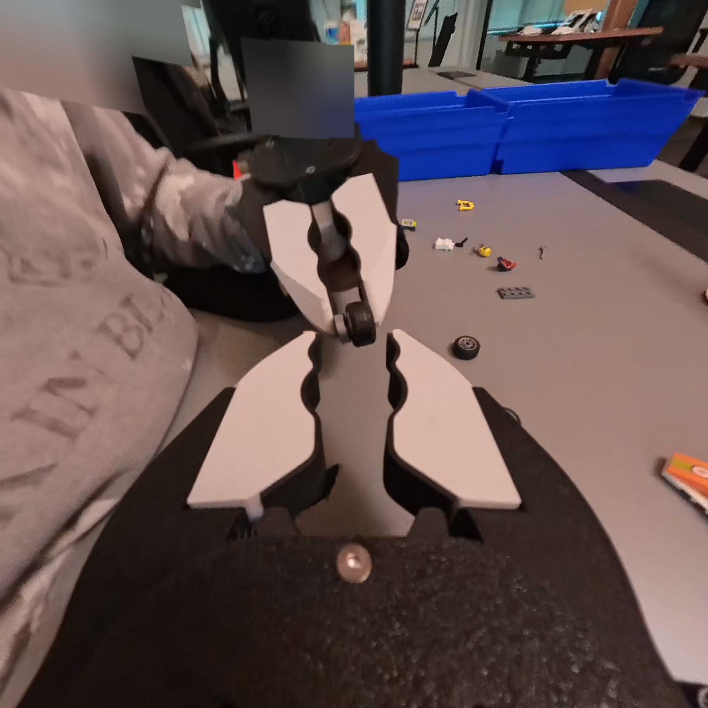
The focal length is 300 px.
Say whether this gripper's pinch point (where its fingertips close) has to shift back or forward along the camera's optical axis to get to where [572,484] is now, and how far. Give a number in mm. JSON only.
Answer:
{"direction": "back", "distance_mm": 78}

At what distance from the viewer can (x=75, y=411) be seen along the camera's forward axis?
0.524 feet

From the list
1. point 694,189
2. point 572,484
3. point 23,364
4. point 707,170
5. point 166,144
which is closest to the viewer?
point 572,484

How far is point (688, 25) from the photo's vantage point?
254.6 cm

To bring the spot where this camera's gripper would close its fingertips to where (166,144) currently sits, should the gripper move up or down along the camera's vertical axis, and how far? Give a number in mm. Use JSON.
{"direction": "up", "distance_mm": 535}

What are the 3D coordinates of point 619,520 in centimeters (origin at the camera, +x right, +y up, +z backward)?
(14.8, -9.2, -16.5)

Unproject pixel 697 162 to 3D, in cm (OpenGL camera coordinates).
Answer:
(196.0, 109.1, -169.5)

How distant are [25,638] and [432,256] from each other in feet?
1.394

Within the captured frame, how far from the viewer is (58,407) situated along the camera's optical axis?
0.154m

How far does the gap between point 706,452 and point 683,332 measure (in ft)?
0.415

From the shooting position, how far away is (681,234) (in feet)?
1.222

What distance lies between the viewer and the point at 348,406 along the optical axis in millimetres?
224

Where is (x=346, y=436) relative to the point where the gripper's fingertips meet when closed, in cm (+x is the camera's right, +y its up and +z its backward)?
(-0.5, -6.6, -6.3)

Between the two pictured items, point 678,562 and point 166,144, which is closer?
point 678,562

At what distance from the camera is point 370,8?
662 millimetres

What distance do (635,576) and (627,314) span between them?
22.9 cm

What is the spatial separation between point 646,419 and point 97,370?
35.6 centimetres

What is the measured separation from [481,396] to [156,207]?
34.8 cm

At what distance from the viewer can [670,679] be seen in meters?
0.041

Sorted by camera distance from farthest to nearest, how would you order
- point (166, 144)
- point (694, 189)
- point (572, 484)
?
point (166, 144), point (694, 189), point (572, 484)

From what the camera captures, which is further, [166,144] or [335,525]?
[166,144]

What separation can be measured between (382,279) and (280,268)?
53 mm

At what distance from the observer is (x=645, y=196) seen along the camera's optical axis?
455mm

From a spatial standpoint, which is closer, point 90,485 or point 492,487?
point 492,487

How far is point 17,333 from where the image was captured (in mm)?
143

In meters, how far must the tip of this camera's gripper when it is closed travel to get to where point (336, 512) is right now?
0.106

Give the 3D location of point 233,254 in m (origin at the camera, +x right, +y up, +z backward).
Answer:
(-0.118, 0.098, -0.292)
